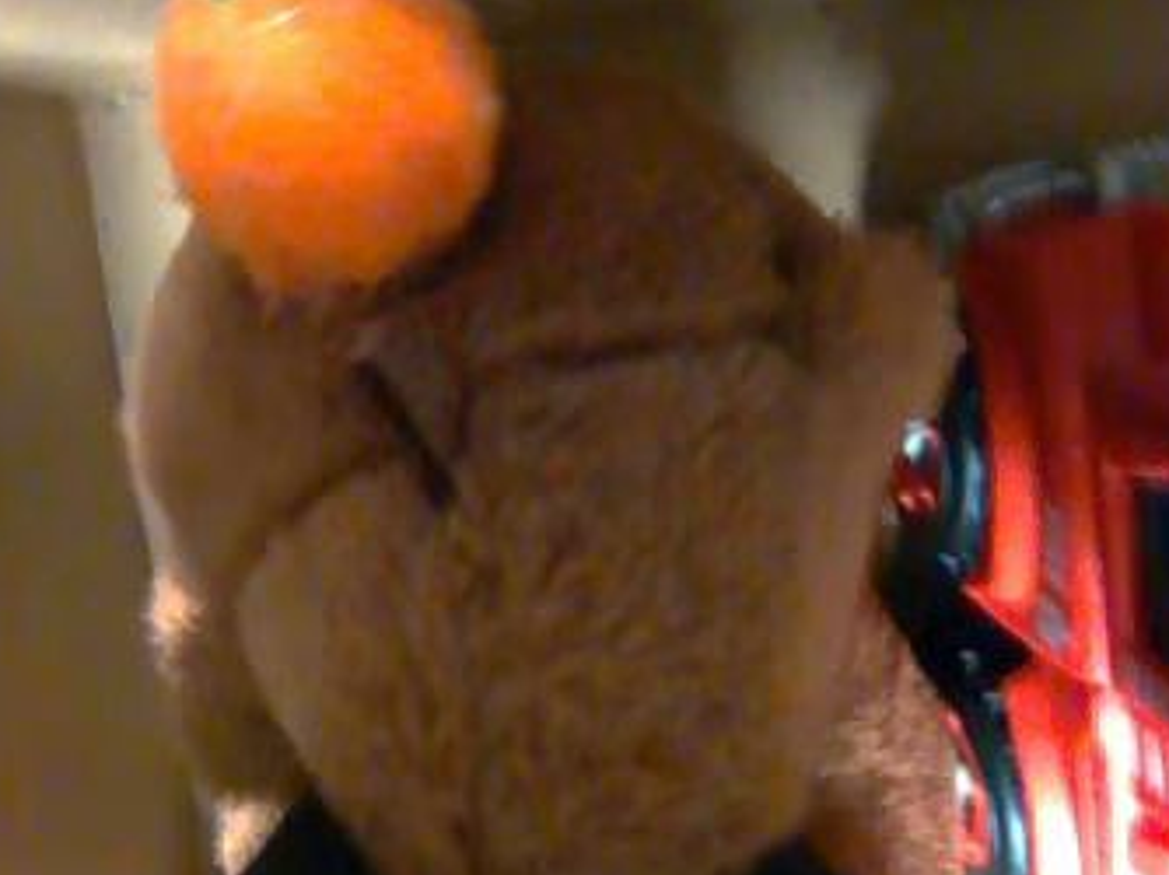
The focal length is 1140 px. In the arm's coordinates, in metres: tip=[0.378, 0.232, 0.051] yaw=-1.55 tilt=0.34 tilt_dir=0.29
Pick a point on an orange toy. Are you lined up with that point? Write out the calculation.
Orange toy: pixel (323, 57)
Going straight down, the gripper lands at: (533, 755)
Error right in the picture ~ -0.014 m
Error up in the picture ~ 0.055 m
Picture right, in the arm's axes = (cos(yaw), sin(yaw)) = (cos(-1.55), sin(-1.55)) = (0.021, -1.000)
Picture up, in the arm's axes = (-sin(yaw), cos(yaw)) = (1.000, 0.021)
Move = error right * picture right + error up * picture up = -0.014 * (0.021, -1.000) + 0.055 * (1.000, 0.021) = (0.055, 0.015) m
New position = tip + move = (0.378, 0.232) + (0.055, 0.015) = (0.433, 0.247) m
Distance to move = sqrt(0.055**2 + 0.015**2) = 0.057 m
Lined up (within 0.02 m)? 0.057 >= 0.02, so no
